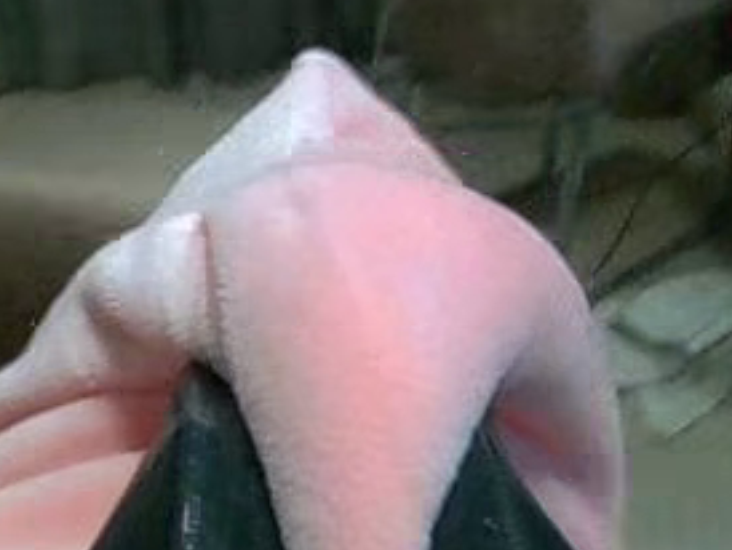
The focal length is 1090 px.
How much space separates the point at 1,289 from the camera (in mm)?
509

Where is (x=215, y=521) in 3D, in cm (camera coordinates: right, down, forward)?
(-0.9, 1.5, 6.6)

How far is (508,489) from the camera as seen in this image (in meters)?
0.07

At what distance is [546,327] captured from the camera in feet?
0.31

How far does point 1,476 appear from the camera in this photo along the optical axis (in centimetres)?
12.2

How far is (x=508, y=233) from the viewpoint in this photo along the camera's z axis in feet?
0.32

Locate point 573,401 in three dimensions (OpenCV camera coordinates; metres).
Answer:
(0.018, 0.011, 0.100)

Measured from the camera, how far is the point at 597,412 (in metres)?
0.11

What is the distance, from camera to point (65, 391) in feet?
0.40

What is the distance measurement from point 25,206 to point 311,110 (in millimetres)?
409

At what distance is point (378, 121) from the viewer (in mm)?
155

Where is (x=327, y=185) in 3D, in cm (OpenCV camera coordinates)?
(-0.3, -0.8, 9.6)

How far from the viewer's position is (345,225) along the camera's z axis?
8.9 cm
